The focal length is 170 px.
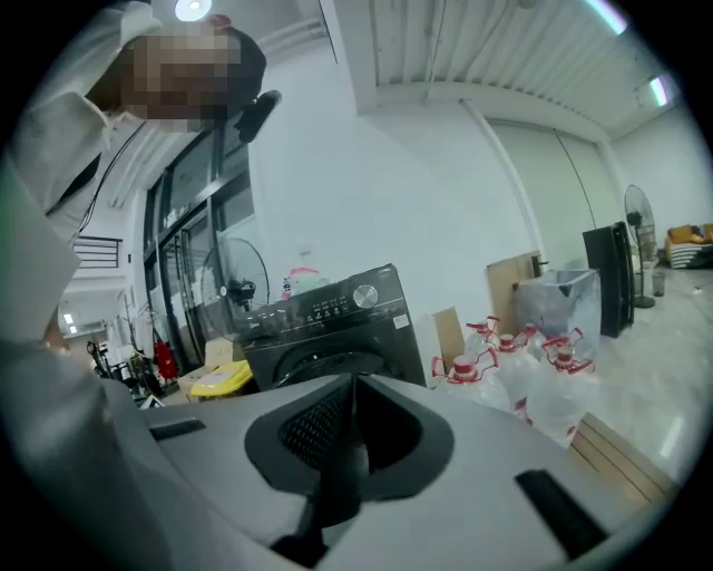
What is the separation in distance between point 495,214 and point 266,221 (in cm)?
194.0

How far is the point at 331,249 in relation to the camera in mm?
1263

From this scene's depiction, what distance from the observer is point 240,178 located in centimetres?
164.7

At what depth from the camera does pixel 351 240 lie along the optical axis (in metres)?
1.239

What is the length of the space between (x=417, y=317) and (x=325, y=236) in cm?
92.6

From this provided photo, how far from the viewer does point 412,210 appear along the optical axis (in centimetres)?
117.1

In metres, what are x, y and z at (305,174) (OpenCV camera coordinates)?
(-0.430, -0.963, 1.249)

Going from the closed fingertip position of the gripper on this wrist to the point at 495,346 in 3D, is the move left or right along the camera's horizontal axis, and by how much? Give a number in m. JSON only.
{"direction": "right", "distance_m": 0.659}

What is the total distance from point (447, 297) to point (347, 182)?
46.77 inches

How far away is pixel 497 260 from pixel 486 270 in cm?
14.3

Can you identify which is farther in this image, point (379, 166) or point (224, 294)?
point (379, 166)

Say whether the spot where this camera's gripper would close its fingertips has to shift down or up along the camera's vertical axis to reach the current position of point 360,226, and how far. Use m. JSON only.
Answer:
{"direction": "up", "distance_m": 0.507}

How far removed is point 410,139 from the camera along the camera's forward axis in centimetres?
112.9

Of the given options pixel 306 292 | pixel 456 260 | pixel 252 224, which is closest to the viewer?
pixel 306 292

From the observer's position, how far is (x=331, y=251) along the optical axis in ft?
4.147

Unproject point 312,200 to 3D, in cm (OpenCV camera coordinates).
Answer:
(-35.5, -70.8, 125.6)

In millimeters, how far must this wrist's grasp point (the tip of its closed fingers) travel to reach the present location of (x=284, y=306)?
434

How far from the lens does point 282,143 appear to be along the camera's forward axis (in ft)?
4.129

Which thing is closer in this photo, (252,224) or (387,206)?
(387,206)

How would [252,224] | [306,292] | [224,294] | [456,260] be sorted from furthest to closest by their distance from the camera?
[252,224], [456,260], [224,294], [306,292]

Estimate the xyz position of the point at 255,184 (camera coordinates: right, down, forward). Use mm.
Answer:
(-954, -974, 1311)

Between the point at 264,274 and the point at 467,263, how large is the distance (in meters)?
1.630

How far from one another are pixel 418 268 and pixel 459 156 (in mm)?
1074

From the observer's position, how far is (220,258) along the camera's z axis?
175.8 cm

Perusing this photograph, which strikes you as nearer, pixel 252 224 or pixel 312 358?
pixel 312 358

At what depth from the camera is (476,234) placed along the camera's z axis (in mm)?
1121

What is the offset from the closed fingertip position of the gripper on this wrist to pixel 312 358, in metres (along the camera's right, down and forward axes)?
(-0.126, 0.165, 0.376)
